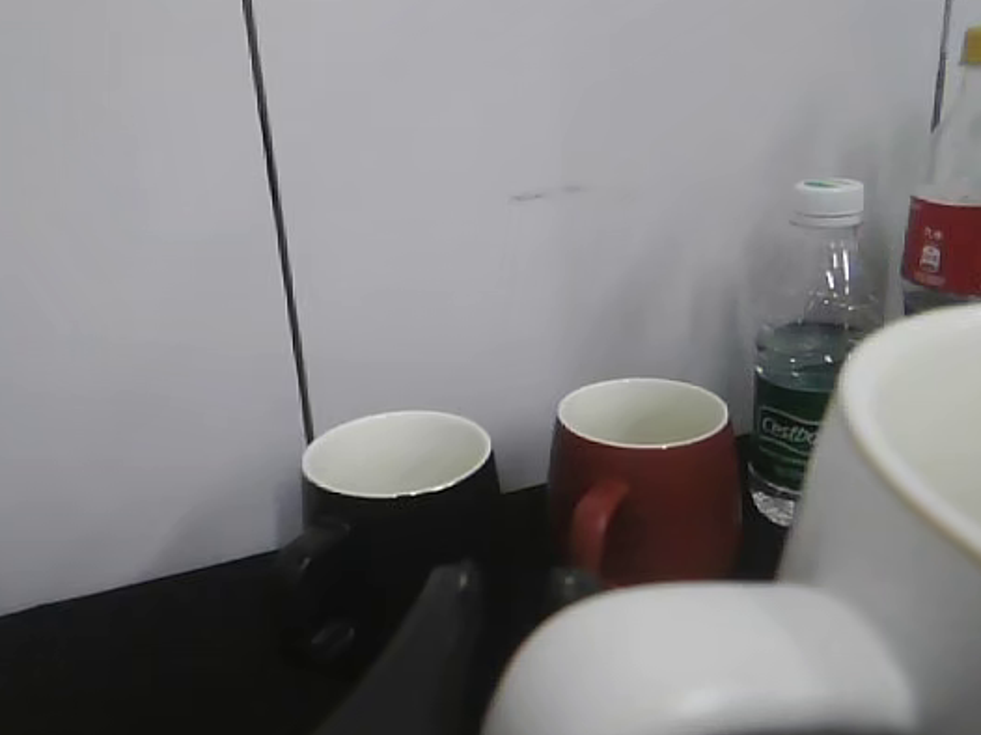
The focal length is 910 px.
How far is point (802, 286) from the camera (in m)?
0.458
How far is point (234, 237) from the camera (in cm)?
44.6
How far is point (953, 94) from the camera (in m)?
0.564
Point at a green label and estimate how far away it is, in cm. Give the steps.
Location: (786, 420)
Endpoints: (770, 481), (792, 390)
Apparent size = √((792 - 770)² + (481 - 390)²) = 94 px
Real size ≈ 5.0 cm
Distance from the camera = focal length × real size / apparent size = 910 × 5.0 / 94 = 48.4 cm
